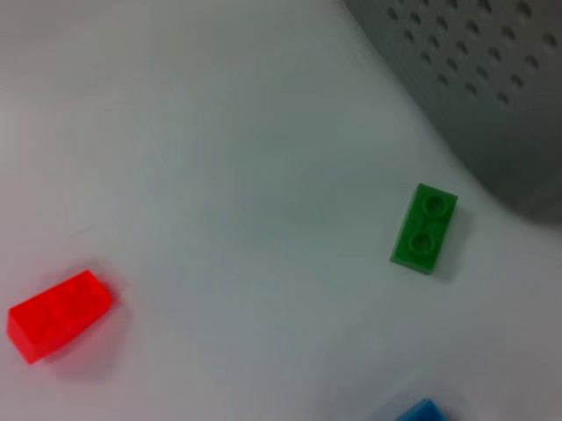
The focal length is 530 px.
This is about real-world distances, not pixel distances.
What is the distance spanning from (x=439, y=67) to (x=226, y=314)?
0.119m

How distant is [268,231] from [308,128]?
1.89 inches

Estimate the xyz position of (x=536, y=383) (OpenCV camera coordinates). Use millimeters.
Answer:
(92, 63, 197)

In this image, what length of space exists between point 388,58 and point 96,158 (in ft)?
0.416

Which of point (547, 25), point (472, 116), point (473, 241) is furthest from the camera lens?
point (473, 241)

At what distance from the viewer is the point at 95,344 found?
0.660 ft

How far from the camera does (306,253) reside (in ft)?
0.692

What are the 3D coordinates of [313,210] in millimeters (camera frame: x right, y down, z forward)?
(11, -1, 216)

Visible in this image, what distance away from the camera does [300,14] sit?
24.0 centimetres

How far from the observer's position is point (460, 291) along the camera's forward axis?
0.207 meters

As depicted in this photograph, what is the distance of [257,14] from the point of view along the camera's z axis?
24.0cm

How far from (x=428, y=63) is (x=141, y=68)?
0.122 m

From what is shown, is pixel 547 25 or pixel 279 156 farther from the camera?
pixel 279 156

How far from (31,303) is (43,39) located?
0.397ft

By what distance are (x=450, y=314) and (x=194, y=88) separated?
141 millimetres

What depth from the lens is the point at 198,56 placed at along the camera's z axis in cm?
23.5

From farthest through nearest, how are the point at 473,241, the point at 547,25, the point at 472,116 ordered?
the point at 473,241 > the point at 472,116 > the point at 547,25

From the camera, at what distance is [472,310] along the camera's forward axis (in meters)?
0.205

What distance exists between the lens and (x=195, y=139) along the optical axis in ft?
0.736

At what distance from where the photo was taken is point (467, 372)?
19.8 centimetres

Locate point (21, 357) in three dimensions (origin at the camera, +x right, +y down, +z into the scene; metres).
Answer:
(-0.099, 0.054, 0.200)

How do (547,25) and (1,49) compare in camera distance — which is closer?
(547,25)

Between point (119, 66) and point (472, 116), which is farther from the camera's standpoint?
point (119, 66)
